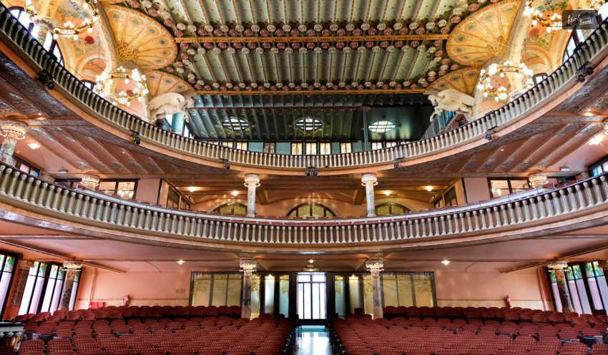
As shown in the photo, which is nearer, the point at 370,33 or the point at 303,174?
the point at 370,33

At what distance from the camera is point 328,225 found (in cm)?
1520

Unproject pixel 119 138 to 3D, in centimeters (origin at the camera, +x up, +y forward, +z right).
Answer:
(159, 1458, -755)

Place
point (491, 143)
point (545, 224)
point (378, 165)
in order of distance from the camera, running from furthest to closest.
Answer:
1. point (378, 165)
2. point (491, 143)
3. point (545, 224)

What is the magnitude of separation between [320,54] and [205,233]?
10.2 meters

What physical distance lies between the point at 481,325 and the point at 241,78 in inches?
617

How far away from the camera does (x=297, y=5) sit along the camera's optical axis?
15141 mm

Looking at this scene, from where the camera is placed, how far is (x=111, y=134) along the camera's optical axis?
14203 millimetres

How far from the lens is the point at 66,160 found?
55.6 feet

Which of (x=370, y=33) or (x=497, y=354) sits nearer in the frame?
(x=497, y=354)

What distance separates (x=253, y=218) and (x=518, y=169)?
1338 cm

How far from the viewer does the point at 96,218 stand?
463 inches

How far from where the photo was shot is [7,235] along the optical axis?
39.0ft

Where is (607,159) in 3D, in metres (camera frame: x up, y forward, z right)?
(0.80, 15.64, 13.30)

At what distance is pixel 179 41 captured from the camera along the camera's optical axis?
54.2 feet

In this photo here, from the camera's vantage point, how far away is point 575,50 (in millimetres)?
11062

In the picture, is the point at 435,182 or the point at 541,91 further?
the point at 435,182

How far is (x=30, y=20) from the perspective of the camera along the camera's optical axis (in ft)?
41.3

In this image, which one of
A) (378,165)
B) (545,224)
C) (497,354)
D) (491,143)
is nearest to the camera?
(497,354)

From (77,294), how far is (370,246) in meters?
16.1

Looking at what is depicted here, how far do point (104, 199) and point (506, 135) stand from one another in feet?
49.8

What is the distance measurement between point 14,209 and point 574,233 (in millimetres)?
16458

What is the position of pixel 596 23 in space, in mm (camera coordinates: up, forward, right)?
(5633, 13109, 10727)
